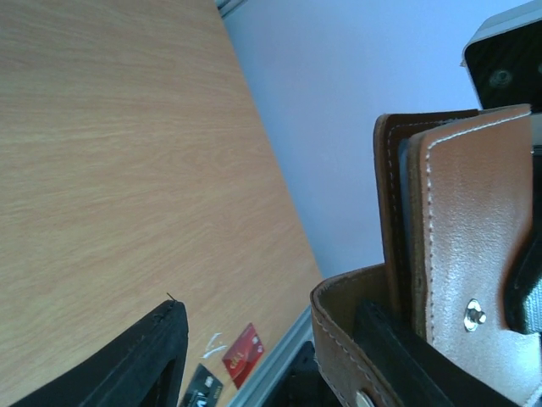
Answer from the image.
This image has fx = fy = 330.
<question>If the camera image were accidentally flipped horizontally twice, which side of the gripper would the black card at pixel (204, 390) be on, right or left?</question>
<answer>Left.</answer>
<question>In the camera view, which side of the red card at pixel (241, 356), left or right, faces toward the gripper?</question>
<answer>Right.</answer>
